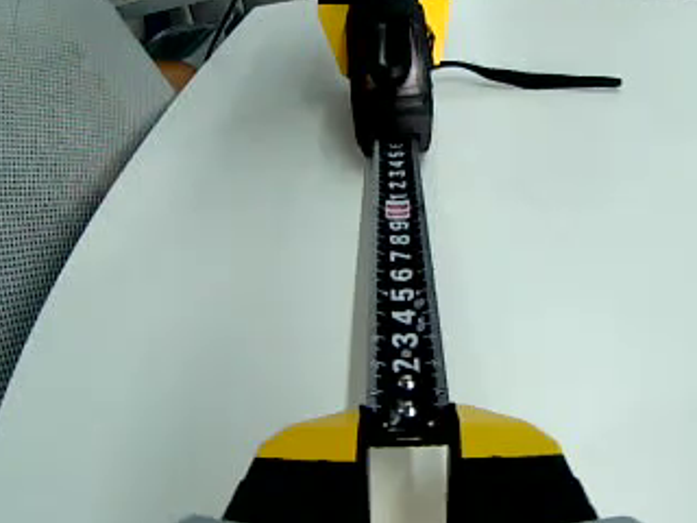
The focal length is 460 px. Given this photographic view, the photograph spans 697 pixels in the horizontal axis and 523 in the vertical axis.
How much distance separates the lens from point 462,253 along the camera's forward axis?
203 mm

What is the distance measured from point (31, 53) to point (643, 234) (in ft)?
1.33

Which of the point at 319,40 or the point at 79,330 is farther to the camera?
the point at 319,40

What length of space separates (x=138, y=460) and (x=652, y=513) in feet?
0.60

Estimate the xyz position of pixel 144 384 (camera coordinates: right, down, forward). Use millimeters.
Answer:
(-87, 54, 178)

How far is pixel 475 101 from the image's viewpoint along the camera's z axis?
297mm

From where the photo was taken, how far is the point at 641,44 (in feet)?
1.14

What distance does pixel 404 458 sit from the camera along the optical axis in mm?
145

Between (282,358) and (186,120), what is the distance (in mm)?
239

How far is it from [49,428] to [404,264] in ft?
0.57

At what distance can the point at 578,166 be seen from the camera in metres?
0.23

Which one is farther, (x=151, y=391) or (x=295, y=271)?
(x=295, y=271)

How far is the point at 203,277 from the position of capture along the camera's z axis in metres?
0.22

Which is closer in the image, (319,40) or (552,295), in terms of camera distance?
(552,295)

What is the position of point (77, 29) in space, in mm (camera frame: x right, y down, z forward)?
(-227, -173, 290)

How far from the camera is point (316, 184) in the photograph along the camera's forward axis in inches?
10.05

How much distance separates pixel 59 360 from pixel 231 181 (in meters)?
0.14

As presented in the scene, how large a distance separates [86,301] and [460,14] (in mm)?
447

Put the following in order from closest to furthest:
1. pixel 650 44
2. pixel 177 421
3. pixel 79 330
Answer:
pixel 177 421 < pixel 79 330 < pixel 650 44

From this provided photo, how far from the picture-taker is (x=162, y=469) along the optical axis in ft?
0.50

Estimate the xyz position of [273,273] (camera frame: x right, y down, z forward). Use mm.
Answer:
(-35, 6, 213)

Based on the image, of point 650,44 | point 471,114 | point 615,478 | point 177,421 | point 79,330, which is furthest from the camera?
point 650,44

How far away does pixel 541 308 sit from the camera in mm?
176
